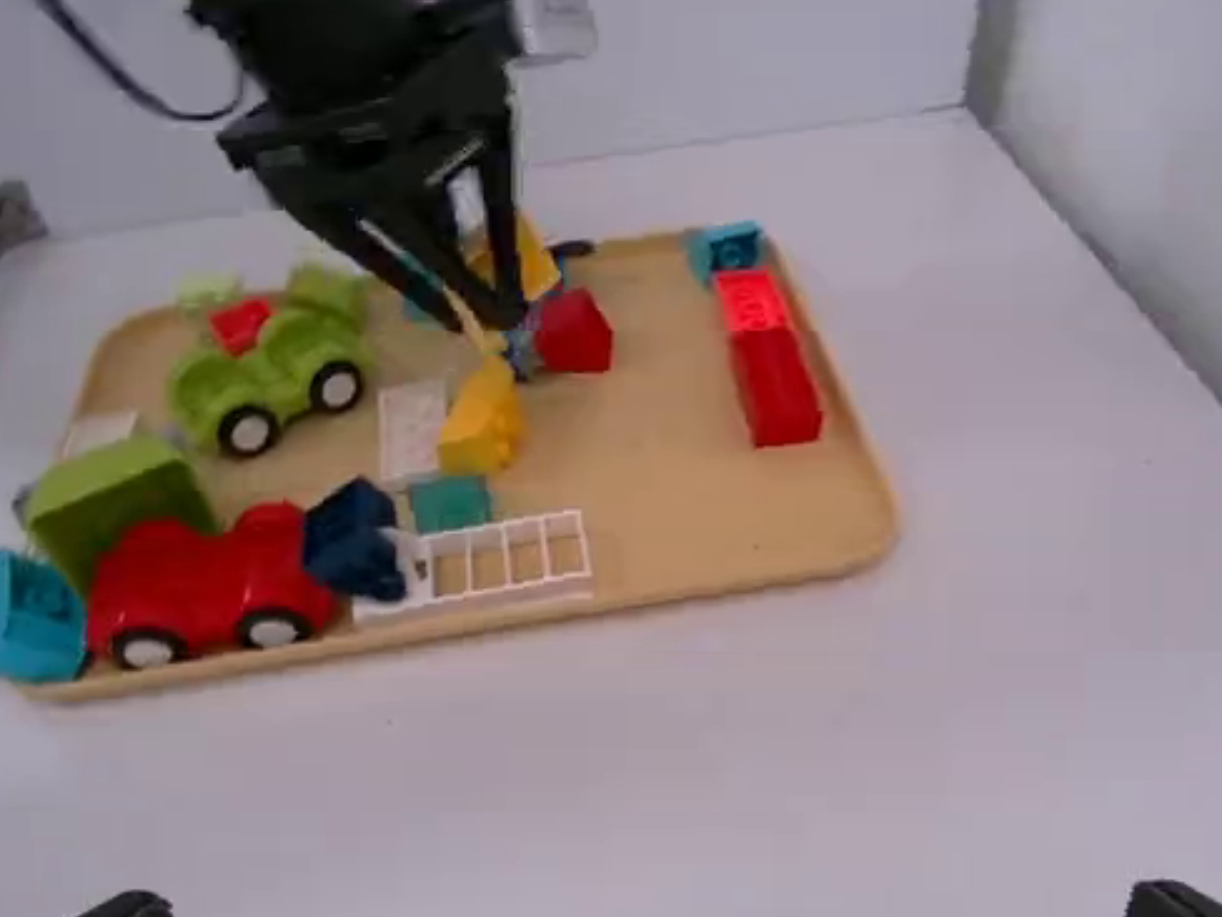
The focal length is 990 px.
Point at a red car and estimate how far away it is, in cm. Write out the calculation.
Pixel: (179, 590)
Edge pixels: (89, 603), (302, 568)
Size in the image = √((302 − 89)² + (603 − 568)²) = 216 px
Actual size ≈ 8.4 cm
Distance = focal length × actual size / size in the image = 990 × 8.4 / 216 = 38.5 cm
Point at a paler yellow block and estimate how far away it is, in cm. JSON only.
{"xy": [479, 439], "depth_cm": 43.6}
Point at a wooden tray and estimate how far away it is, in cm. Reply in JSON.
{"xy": [689, 509], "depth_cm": 43.8}
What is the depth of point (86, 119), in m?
0.592
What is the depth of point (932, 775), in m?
0.348
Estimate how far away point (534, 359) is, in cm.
50.1
